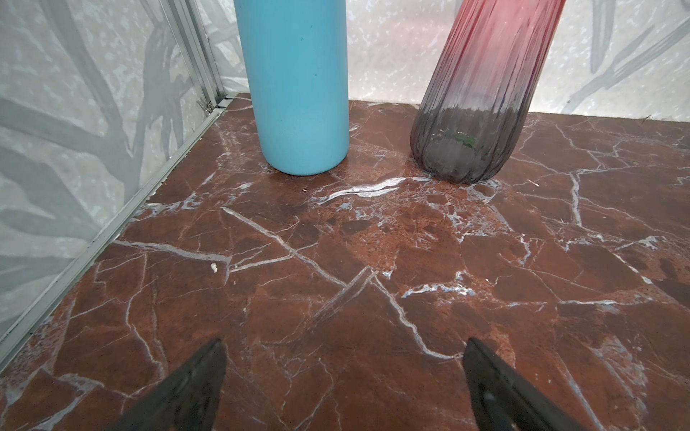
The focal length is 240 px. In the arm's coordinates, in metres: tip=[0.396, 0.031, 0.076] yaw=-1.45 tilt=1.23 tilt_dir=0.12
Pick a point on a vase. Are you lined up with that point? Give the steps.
Vase: at (478, 96)
Where the gripper would land, going straight down: (343, 388)
Gap right in the picture ≈ 0.117 m
Gap up in the picture ≈ 0.186 m
Picture right, in the arm's axes = (cos(yaw), sin(yaw)) = (cos(-1.45), sin(-1.45)) = (0.121, -0.993)
Picture up, in the arm's axes = (-sin(yaw), cos(yaw)) = (0.993, 0.121)
Move = gap right * picture right + gap up * picture up = 0.117 * (0.121, -0.993) + 0.186 * (0.993, 0.121) = (0.199, -0.094) m
Target = tip + move = (0.396, 0.031) + (0.199, -0.094) = (0.595, -0.063) m
Length of the move = sqrt(0.199^2 + (-0.094)^2) = 0.220 m
Lined up (within 0.02 m)? 0.220 >= 0.02, so no
